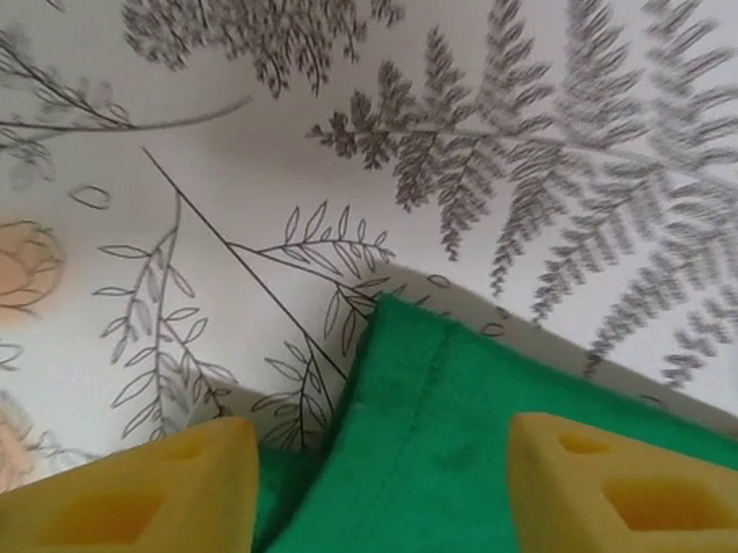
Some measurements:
how far r the fingers from the green cloth at column 403, row 516
No need to be exact. Answer in a sentence.
=> The distance separating the green cloth at column 403, row 516 from the fingertips is 0.05 m.
